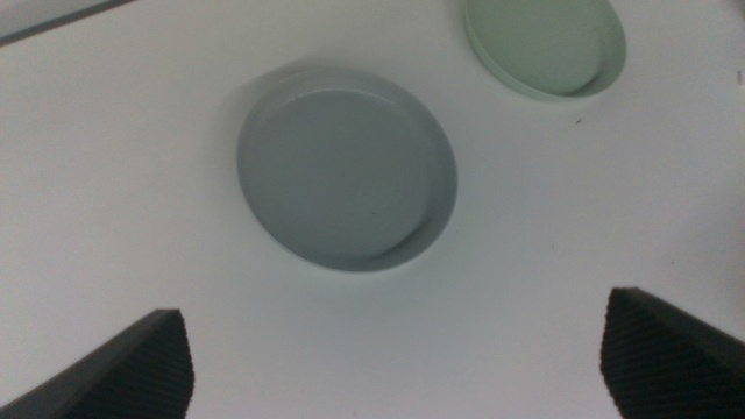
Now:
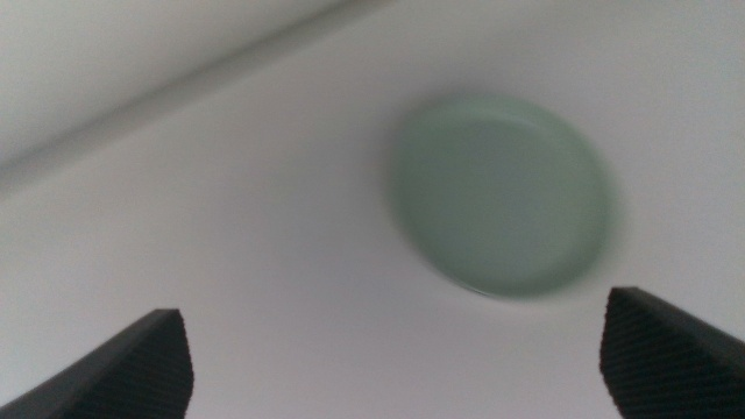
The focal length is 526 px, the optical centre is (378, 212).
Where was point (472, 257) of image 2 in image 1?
[283, 208]
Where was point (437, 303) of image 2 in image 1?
[244, 256]
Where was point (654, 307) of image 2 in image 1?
on the gripper
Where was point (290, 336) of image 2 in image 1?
[71, 299]
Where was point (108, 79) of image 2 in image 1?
out of view
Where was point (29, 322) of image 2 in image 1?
out of view
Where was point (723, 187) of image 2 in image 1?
[516, 144]
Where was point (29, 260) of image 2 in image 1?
out of view
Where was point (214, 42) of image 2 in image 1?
out of view
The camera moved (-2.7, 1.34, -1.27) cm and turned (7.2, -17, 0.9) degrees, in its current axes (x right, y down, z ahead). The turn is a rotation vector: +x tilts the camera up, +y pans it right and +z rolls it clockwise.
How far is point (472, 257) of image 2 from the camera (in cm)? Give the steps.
Match in image 1: (283, 208)
Lens distortion: small
With the camera's turn undone = (283, 208) rotated by (-7.2, 17, -0.9) degrees = (441, 275)
Disparity in x = 441 - 472 = -31 px
Pixels from centre = 441 - 378 = 63 px
Depth = (focal length × move right - pixels from centre × move ahead) / disparity = (526 × (-2.7) - 63 × (-1.27)) / (-31) = (-1420.2 - (-80.01)) / (-31) = -1340.19 / (-31) = 43.2 cm
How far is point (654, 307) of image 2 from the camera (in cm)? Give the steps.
Match in image 1: it moves with the camera, so can't triangulate
Depth ≈ 10.2 cm
